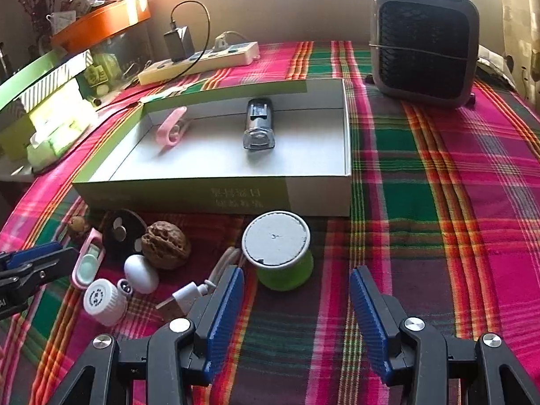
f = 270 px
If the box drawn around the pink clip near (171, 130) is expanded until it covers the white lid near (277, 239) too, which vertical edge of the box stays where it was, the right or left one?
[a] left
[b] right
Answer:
a
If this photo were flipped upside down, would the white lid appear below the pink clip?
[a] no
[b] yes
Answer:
a
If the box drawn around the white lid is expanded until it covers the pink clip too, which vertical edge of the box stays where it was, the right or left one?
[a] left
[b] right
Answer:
b
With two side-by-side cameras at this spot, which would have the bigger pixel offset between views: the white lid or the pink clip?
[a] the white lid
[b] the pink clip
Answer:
a
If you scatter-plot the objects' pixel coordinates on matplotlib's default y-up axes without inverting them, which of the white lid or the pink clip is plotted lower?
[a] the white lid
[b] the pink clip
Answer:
b
